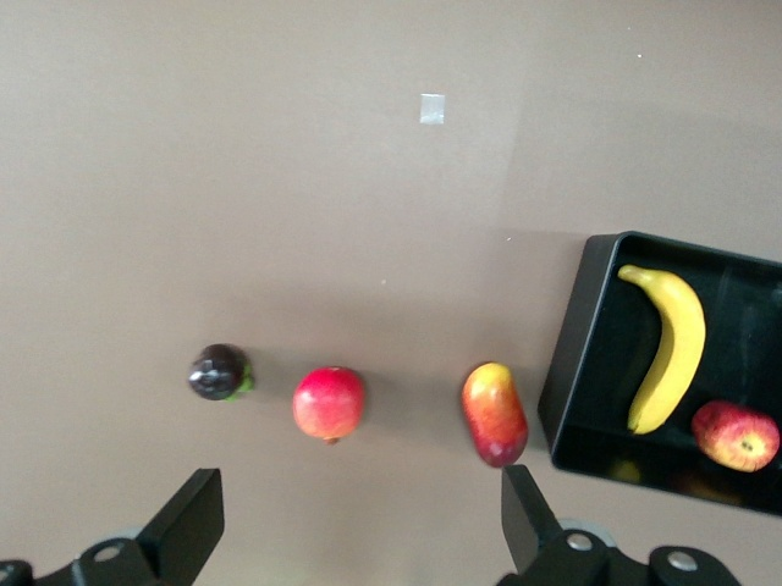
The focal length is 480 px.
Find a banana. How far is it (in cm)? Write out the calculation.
Pixel: (679, 350)
Edges: (659, 270), (669, 415)
Apparent size = √((669 − 659)² + (415 − 270)²) = 145 px
Actual size ≈ 15.7 cm
Distance = focal length × actual size ÷ apparent size = 480 × 15.7 ÷ 145 = 52.0 cm
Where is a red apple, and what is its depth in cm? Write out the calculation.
Pixel: (734, 434)
Edges: (724, 466), (744, 406)
Apparent size = √((744 − 724)² + (466 − 406)²) = 63 px
Actual size ≈ 6.7 cm
Distance = focal length × actual size ÷ apparent size = 480 × 6.7 ÷ 63 = 51.0 cm
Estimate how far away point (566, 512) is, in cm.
59.0
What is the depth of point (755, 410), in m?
0.547
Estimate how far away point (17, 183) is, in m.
0.534
